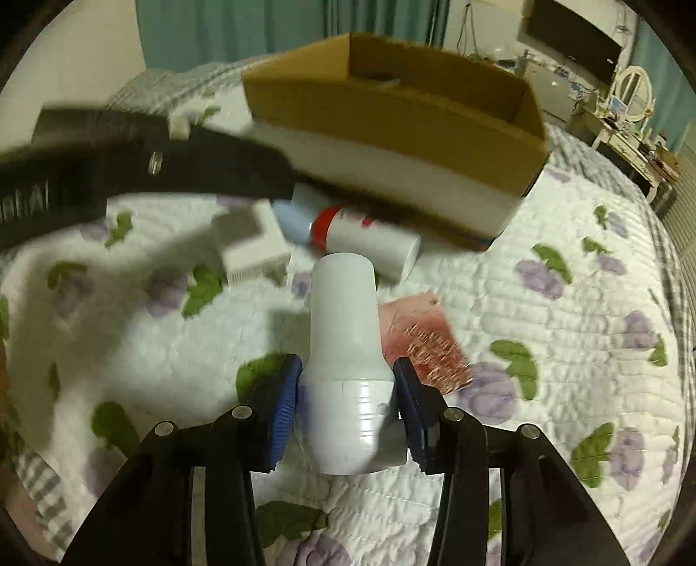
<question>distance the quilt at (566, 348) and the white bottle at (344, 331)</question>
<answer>approximately 7 inches</answer>
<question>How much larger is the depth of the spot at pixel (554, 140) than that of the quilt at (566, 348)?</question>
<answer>approximately 5 inches</answer>
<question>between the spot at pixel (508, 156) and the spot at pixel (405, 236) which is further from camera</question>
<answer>the spot at pixel (405, 236)</answer>
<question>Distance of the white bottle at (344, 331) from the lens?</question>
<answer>approximately 5 inches</answer>
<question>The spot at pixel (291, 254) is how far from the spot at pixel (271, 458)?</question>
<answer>approximately 6 inches</answer>
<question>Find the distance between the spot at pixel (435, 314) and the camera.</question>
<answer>approximately 7 inches</answer>
